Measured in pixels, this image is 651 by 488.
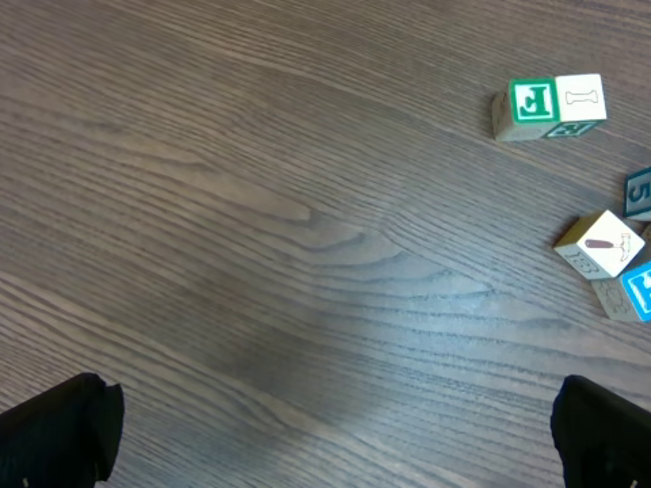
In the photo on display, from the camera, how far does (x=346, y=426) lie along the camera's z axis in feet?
0.93

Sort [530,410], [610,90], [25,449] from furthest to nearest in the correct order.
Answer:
[610,90] > [530,410] > [25,449]

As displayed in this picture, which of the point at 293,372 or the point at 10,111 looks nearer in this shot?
the point at 293,372

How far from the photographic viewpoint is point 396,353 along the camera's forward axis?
28.8cm

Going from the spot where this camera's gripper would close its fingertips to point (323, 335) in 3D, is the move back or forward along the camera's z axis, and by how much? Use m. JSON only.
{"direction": "forward", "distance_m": 0.195}

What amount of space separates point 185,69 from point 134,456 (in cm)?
26.6

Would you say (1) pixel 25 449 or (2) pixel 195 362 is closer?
(1) pixel 25 449

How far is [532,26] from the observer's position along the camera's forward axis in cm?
32.0

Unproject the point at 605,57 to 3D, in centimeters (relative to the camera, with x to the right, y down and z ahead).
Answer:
(20.1, -13.4, 31.6)

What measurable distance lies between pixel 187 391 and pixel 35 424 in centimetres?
22.6

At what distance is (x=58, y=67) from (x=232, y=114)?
135mm

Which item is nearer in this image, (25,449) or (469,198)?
(25,449)

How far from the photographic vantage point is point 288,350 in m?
0.29

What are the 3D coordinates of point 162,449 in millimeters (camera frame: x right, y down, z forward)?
(-105, 132, 280)

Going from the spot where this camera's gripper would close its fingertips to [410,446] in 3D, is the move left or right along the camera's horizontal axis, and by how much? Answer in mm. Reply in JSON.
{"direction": "right", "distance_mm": 56}

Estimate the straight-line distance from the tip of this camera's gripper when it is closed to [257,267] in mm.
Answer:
207

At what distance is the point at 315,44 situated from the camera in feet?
1.05

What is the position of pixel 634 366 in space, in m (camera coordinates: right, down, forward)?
(0.201, 0.080, 0.286)

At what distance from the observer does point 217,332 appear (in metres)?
0.29

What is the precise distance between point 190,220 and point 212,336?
0.264ft

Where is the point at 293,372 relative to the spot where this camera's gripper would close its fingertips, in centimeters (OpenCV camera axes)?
(-1.9, 5.0, 19.2)

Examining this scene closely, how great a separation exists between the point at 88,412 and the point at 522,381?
10.66 inches

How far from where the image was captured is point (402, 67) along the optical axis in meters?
0.32

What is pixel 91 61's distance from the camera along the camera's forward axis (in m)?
0.32

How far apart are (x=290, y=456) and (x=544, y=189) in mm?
246

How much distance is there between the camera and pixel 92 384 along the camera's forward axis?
90 millimetres

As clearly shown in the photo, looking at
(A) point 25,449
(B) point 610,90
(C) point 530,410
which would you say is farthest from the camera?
(B) point 610,90
